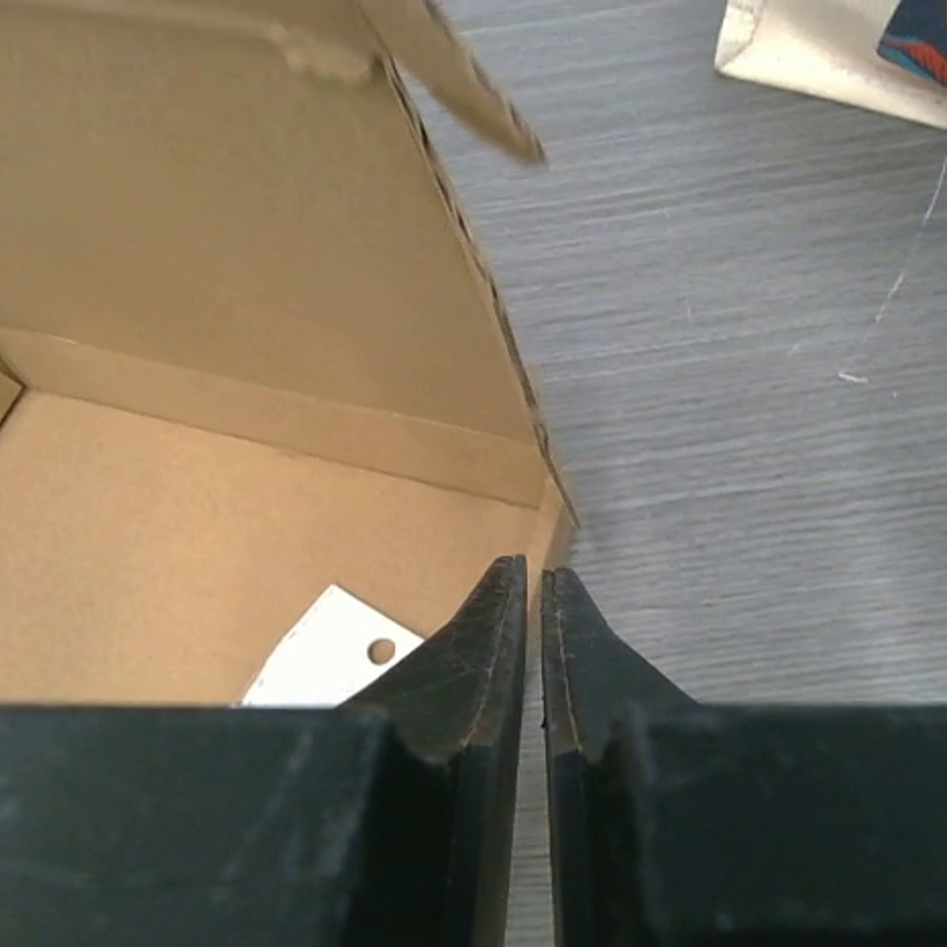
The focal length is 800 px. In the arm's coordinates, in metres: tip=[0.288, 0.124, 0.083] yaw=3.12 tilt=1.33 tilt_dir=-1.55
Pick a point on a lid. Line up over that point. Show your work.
Lid: pixel (200, 184)
Going straight down, the gripper lands at: (574, 670)
Gap right in the image ≈ -0.050 m
Gap up in the image ≈ 0.056 m
Image right, in the arm's axes = (cos(yaw), sin(yaw)) = (cos(3.12), sin(3.12)) = (-1.000, 0.022)
Image up, in the arm's axes = (-sin(yaw), cos(yaw)) = (-0.022, -1.000)
Move = gap right · image right + gap up · image up = -0.050 · (-1.000, 0.022) + 0.056 · (-0.022, -1.000) = (0.049, -0.057) m
New position = tip + move = (0.288, 0.124) + (0.049, -0.057) = (0.337, 0.067) m
Length of the move = √(0.049² + (-0.057)²) = 0.075 m
Already lined up (within 0.02 m)? 0.075 ≥ 0.02, so no
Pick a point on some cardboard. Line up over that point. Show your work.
Cardboard: pixel (237, 392)
Going straight down, the gripper lands at: (574, 670)
Gap right in the image ≈ -0.096 m
Gap up in the image ≈ 0.077 m
Image right, in the arm's axes = (cos(yaw), sin(yaw)) = (cos(3.12), sin(3.12)) = (-1.000, 0.022)
Image up, in the arm's axes = (-sin(yaw), cos(yaw)) = (-0.022, -1.000)
Move = gap right · image right + gap up · image up = -0.096 · (-1.000, 0.022) + 0.077 · (-0.022, -1.000) = (0.094, -0.079) m
New position = tip + move = (0.288, 0.124) + (0.094, -0.079) = (0.382, 0.045) m
Length of the move = √(0.094² + (-0.079)²) = 0.123 m
Already lined up (within 0.02 m)? 0.123 ≥ 0.02, so no
